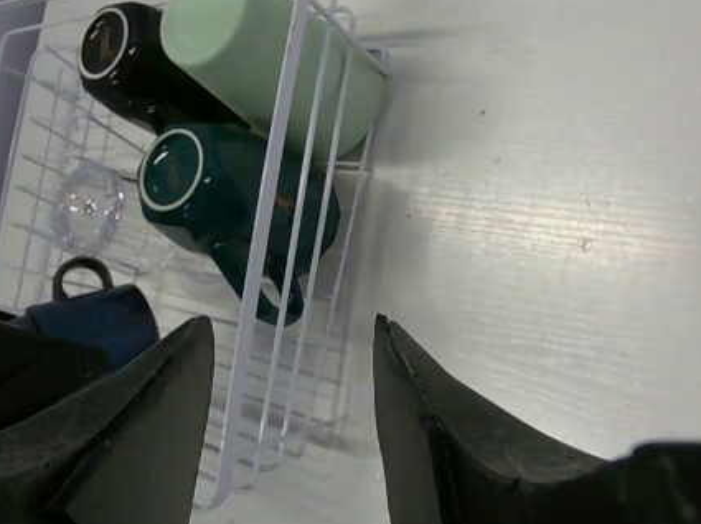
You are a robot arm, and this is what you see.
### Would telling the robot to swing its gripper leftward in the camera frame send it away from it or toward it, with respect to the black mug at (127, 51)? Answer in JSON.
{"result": "toward it"}

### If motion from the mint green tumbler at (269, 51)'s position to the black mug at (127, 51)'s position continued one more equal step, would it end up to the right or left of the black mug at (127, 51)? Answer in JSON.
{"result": "left"}

